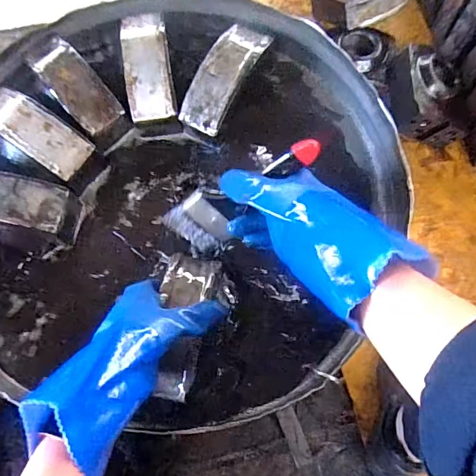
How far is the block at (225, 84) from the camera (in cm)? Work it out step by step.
Edges: (250, 29), (191, 127)
Actual span: about 15.1 cm
Span in the image = sqrt((250 - 191)^2 + (127 - 29)^2) = 114 px
Focal length: about 430 px
Distance = focal length * actual span / span in the image = 430 * 15.1 / 114 = 57.0 cm
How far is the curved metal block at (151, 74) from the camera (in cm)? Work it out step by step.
Edges: (139, 14), (154, 120)
Actual span: about 14.2 cm
Span in the image = sqrt((154 - 139)^2 + (120 - 14)^2) = 107 px
Distance = focal length * actual span / span in the image = 430 * 14.2 / 107 = 57.1 cm
